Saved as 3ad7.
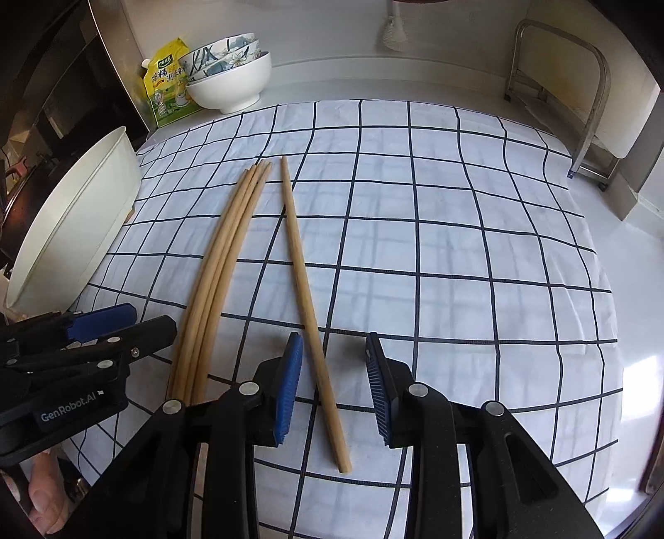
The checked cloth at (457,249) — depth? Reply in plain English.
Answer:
Along the camera's viewing axis, the checked cloth at (457,249) is 146 mm out.
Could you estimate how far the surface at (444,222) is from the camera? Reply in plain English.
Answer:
By my estimate, the surface at (444,222) is 156 mm from the camera.
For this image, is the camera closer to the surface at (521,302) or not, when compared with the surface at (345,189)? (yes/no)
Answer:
yes
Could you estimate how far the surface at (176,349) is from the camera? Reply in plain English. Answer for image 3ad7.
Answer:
The camera sees the surface at (176,349) at a depth of 135 mm.
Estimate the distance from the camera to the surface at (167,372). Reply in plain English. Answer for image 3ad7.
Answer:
The estimated depth of the surface at (167,372) from the camera is 130 mm.
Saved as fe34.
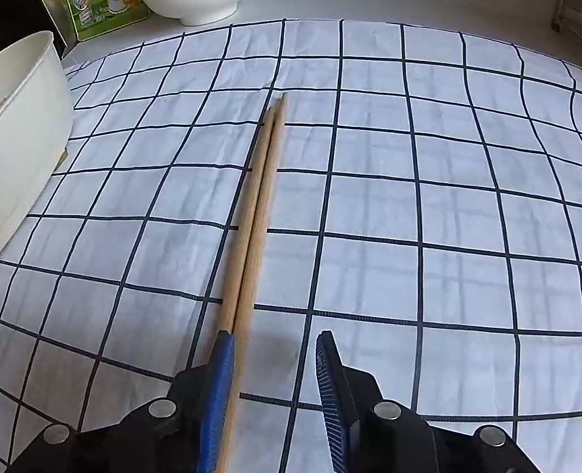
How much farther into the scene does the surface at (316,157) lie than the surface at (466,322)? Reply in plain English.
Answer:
With the surface at (466,322) set to zero depth, the surface at (316,157) sits at 57 mm.
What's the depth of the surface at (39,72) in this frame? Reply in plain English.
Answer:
The camera is separated from the surface at (39,72) by 168 mm.
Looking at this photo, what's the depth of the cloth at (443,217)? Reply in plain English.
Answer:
The distance from the camera to the cloth at (443,217) is 162 mm.
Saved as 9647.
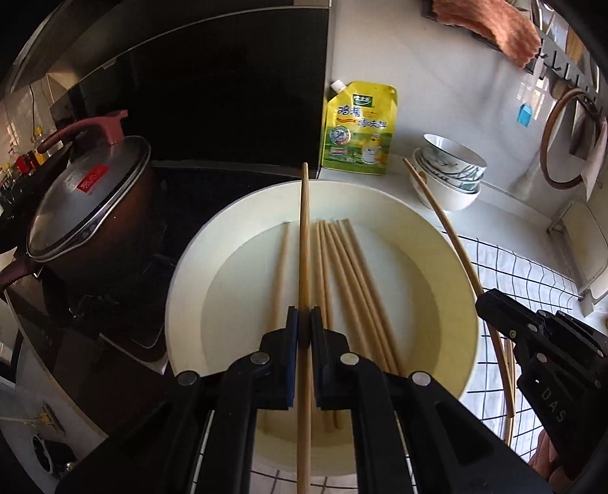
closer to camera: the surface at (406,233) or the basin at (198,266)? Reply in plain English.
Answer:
Between the surface at (406,233) and the basin at (198,266), the one that comes first in depth is the basin at (198,266).
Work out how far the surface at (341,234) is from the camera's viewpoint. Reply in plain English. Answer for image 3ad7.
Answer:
The surface at (341,234) lies at roughly 161 mm from the camera.
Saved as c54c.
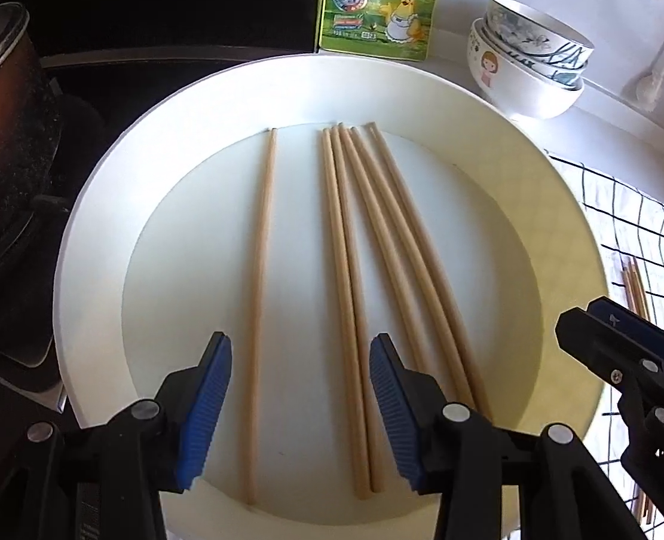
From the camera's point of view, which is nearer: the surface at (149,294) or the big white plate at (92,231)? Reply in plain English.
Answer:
Comparing the surface at (149,294) with the big white plate at (92,231), the nearer to the camera is the big white plate at (92,231).
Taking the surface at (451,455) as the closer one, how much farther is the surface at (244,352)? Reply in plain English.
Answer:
The depth of the surface at (244,352) minus the depth of the surface at (451,455) comes out to 109 mm.
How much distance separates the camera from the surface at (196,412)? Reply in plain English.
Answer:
Relative to the camera, the surface at (196,412) sits at a depth of 80 mm.
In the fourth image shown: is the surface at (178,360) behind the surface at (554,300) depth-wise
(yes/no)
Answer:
no
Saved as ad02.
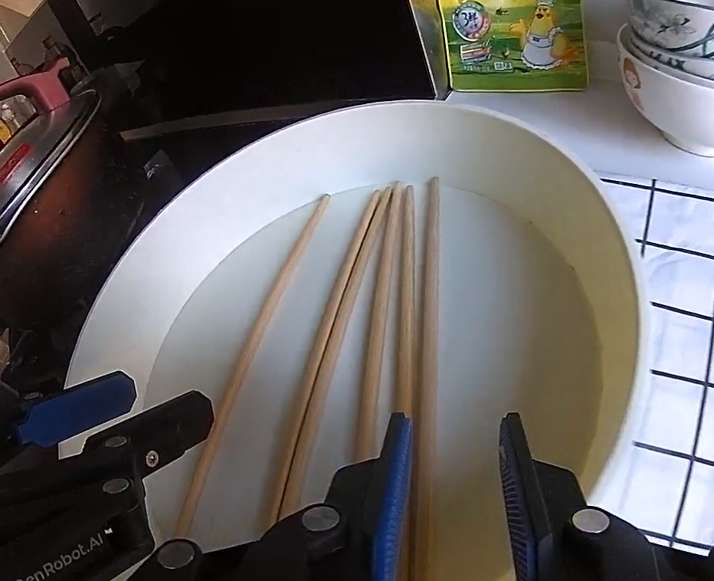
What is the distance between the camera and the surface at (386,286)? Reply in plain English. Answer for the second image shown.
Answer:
Along the camera's viewing axis, the surface at (386,286) is 146 mm out.
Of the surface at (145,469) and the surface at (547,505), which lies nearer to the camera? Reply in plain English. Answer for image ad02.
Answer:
From the camera's viewpoint, the closer of the surface at (145,469) and the surface at (547,505) is the surface at (547,505).
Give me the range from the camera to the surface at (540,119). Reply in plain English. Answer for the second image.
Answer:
The distance between the lens and the surface at (540,119) is 197 mm.
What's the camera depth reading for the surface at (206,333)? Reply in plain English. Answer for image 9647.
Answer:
The estimated depth of the surface at (206,333) from the camera is 209 mm.
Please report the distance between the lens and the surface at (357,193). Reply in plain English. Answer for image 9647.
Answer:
By my estimate, the surface at (357,193) is 267 mm from the camera.
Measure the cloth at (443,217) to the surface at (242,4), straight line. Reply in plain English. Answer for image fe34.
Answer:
Straight-line distance, the cloth at (443,217) to the surface at (242,4): 351 mm.
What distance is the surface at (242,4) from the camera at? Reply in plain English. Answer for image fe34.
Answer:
The surface at (242,4) lies at roughly 349 mm from the camera.
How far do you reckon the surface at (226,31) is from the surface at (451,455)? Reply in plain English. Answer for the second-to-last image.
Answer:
distance from the surface at (226,31) to the surface at (451,455) is roughly 397 mm
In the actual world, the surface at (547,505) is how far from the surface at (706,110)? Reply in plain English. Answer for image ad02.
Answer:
The vector from the surface at (547,505) to the surface at (706,110) has a length of 264 mm.
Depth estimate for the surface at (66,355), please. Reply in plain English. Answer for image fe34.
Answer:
The camera sees the surface at (66,355) at a depth of 140 mm.
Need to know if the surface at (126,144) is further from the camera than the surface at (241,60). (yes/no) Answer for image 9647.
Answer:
no
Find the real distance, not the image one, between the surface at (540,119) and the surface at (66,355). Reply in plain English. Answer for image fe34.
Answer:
A straight line from the surface at (540,119) to the surface at (66,355) would be 334 mm long.
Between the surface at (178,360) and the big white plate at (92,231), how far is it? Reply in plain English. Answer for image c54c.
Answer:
The segment joining the big white plate at (92,231) and the surface at (178,360) has a length of 80 mm.
